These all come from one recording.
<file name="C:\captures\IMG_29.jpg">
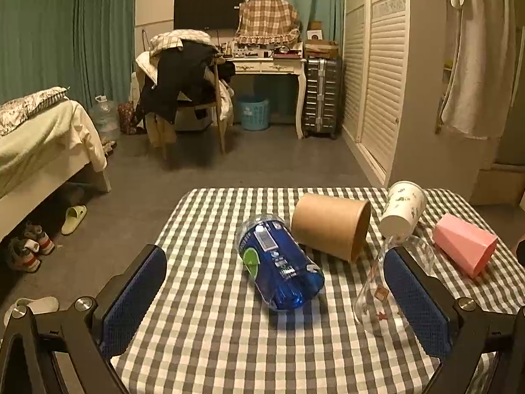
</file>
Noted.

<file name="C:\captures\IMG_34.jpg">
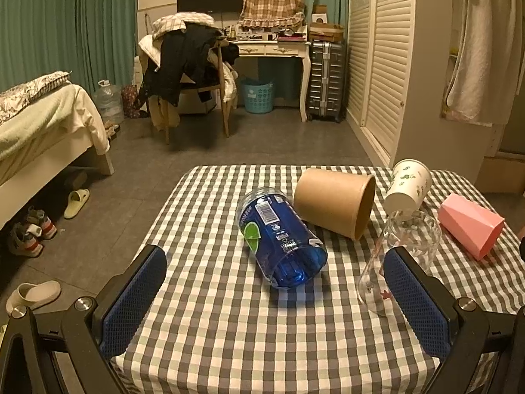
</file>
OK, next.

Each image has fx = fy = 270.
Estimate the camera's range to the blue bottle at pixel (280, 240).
24.4 cm
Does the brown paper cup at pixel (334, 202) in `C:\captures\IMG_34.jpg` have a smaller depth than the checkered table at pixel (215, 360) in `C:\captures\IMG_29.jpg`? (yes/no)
no
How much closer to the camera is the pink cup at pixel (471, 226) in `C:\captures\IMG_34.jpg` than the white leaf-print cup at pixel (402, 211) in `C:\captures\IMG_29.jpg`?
7.2 cm
